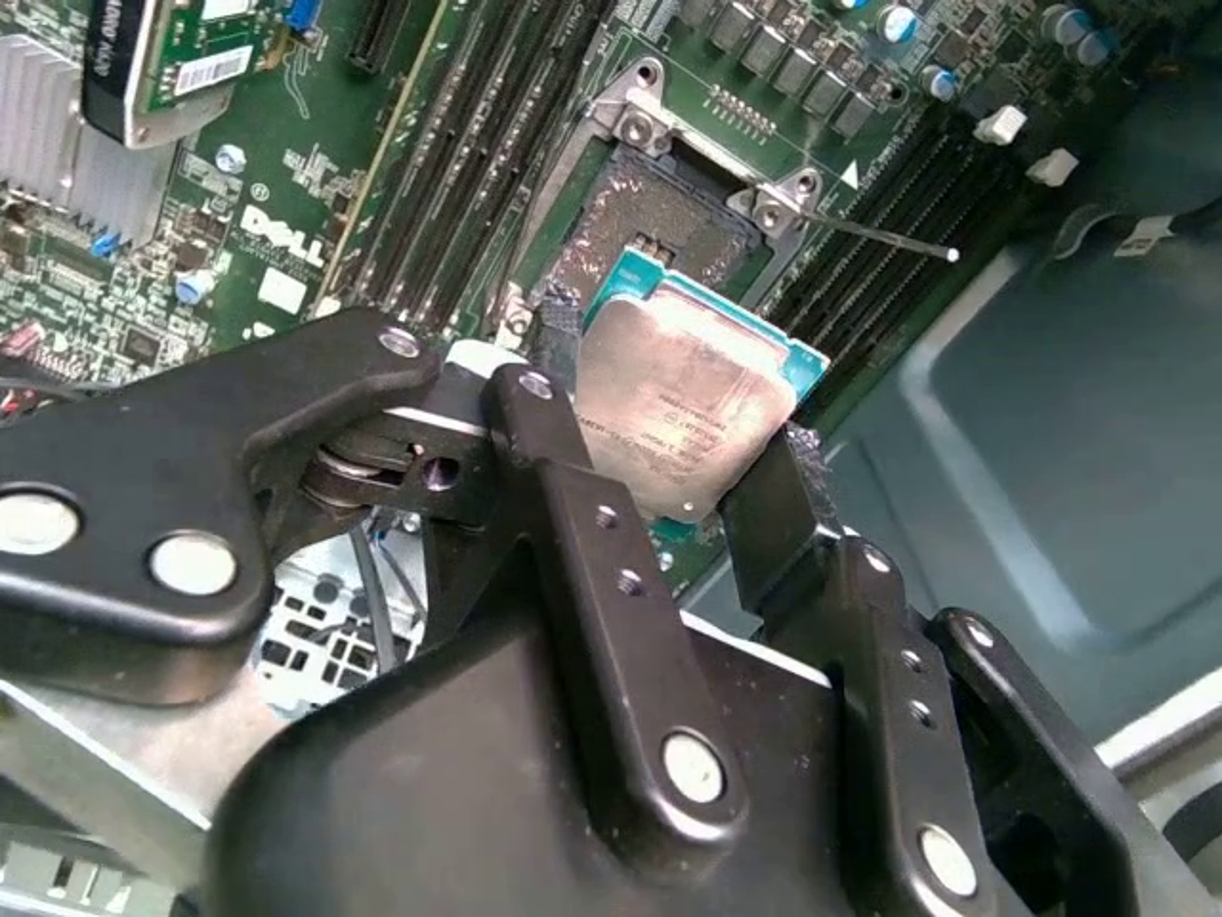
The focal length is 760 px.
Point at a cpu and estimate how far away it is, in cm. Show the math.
Pixel: (697, 392)
Opposite edges: (579, 345), (763, 451)
Apparent size = sqrt((763 - 579)^2 + (451 - 345)^2) = 212 px
Physical size: about 4.2 cm
Distance = focal length * physical size / apparent size = 760 * 4.2 / 212 = 15.1 cm
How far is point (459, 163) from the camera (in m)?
0.219
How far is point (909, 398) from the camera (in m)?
0.243
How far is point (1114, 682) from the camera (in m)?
0.140
